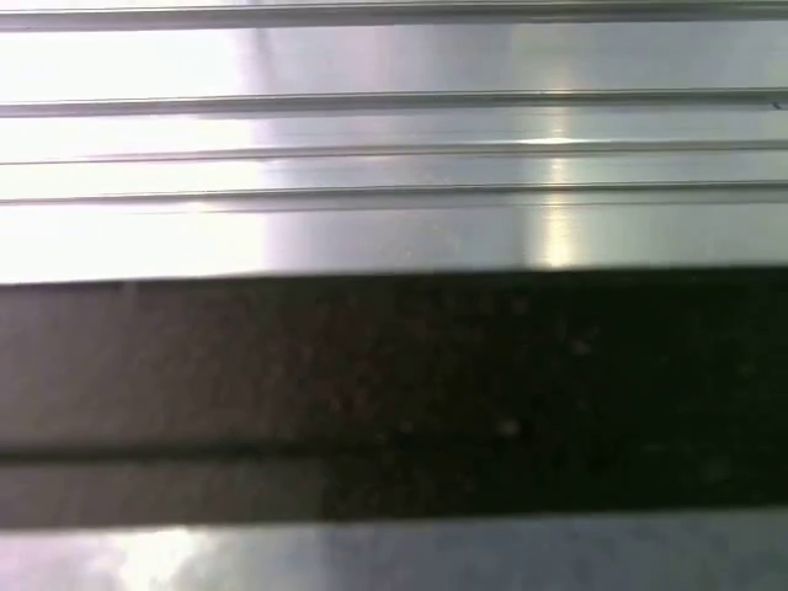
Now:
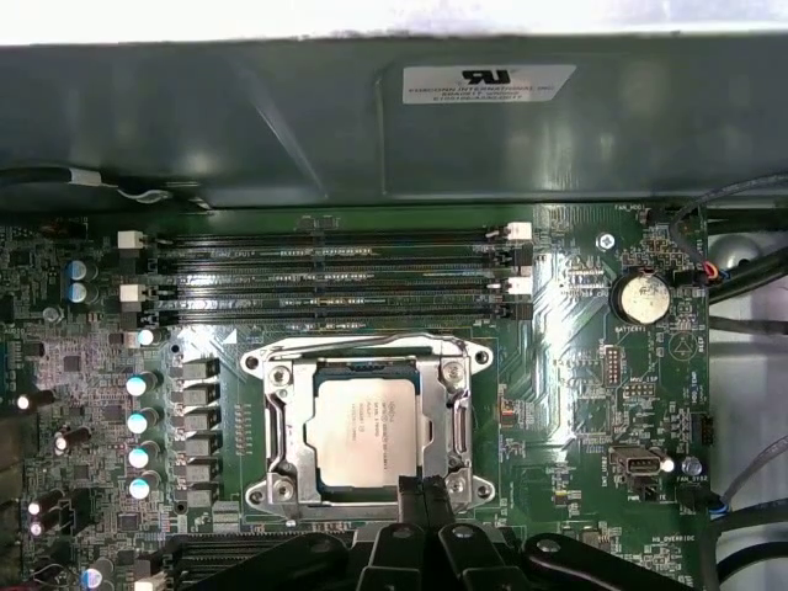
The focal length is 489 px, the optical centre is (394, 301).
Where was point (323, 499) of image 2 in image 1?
out of view
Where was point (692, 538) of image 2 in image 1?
out of view
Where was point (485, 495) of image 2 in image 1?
out of view
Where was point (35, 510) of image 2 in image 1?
out of view
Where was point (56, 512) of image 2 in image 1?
out of view
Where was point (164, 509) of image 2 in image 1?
out of view
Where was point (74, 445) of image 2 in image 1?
out of view
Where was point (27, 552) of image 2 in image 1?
out of view
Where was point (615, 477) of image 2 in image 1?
out of view
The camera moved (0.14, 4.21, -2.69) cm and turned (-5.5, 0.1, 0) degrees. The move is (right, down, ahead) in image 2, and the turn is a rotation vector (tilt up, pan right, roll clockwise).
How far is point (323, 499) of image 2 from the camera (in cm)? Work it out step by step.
Match in image 1: out of view, so can't triangulate
Estimated depth ≈ 19.7 cm
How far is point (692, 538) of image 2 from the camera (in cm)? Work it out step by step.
Match in image 1: out of view, so can't triangulate
Estimated depth ≈ 20.4 cm
